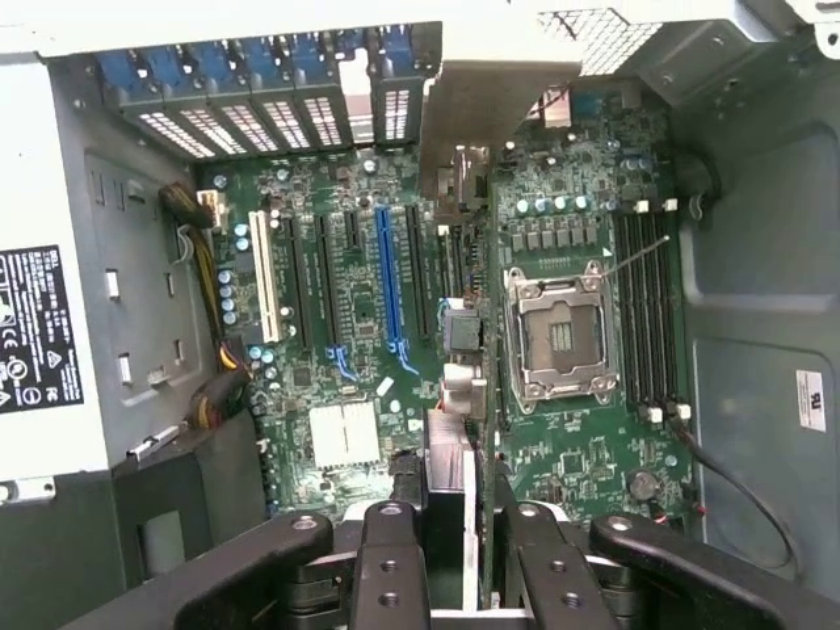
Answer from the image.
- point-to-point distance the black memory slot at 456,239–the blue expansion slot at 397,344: 0.081 metres
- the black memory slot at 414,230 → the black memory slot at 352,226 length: 0.041 metres
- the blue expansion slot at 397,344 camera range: 0.345 metres
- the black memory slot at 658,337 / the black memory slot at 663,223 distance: 0.080 metres
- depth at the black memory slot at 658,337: 0.363 metres
